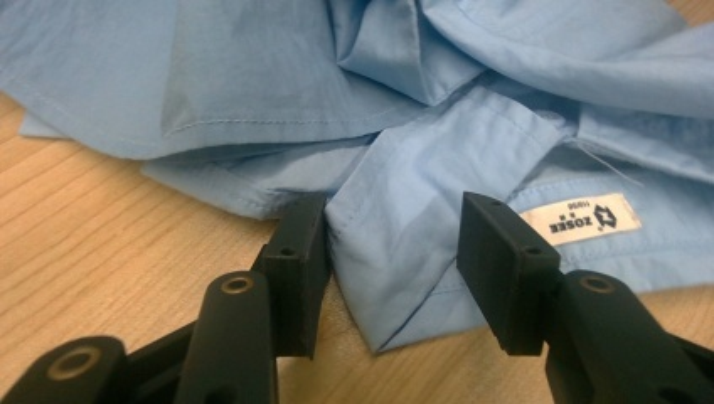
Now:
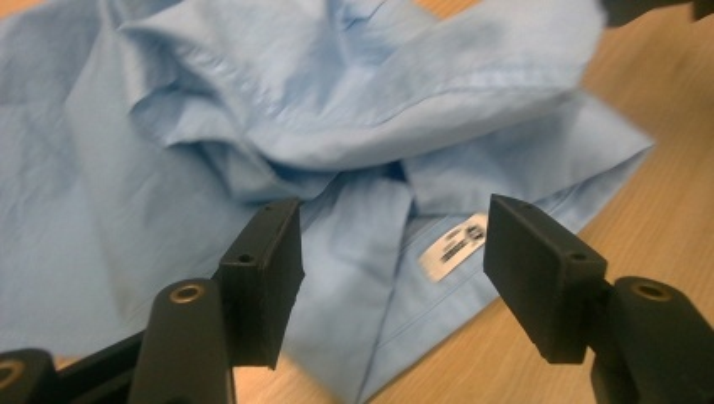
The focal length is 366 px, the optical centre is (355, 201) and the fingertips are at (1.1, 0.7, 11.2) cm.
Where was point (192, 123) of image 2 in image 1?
out of view
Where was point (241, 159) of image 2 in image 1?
[395, 13]
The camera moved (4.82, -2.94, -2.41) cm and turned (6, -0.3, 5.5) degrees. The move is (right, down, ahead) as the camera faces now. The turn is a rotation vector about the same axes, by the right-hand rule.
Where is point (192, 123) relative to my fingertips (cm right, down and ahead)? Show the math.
Match in image 1: out of view, so can't triangulate
Estimated depth ≈ 13.0 cm
Right of the camera = (x - centre x) * depth / focal length = (192 - 355) * 13.0 / 366 = -5.8 cm
Down from the camera = (y - centre y) * depth / focal length = (123 - 201) * 13.0 / 366 = -2.8 cm
Offset = (right, down, depth) - fingertips = (-5.8, -2.8, 13.0) - (1.1, 0.7, 11.2) = (-6.9, -3.5, 1.8) cm
Between the fingers? no
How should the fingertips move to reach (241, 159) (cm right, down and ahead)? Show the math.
Match in image 1: (395, 13)
Lens distortion: small
Corrected for the turn = (395, 13) rotated by (-6, 0.3, -5.5) degrees = (379, 56)
Disparity in x = 379 - 241 = 138 px
Pixels from centre = 379 - 355 = 24 px
Depth = (focal length * move right - pixels from centre * move ahead) / disparity = (366 * 4.82 - 24 * (-2.41)) / 138 = (1764.12 - (-57.84)) / 138 = 1821.96 / 138 = 13.2 cm
Right of the camera = (x - centre x) * depth / focal length = (241 - 355) * 13.2 / 366 = -4.1 cm
Down from the camera = (y - centre y) * depth / focal length = (159 - 201) * 13.2 / 366 = -1.5 cm
Offset = (right, down, depth) - fingertips = (-4.1, -1.5, 13.2) - (1.1, 0.7, 11.2) = (-5.2, -2.2, 2.0) cm
Between the fingers? no
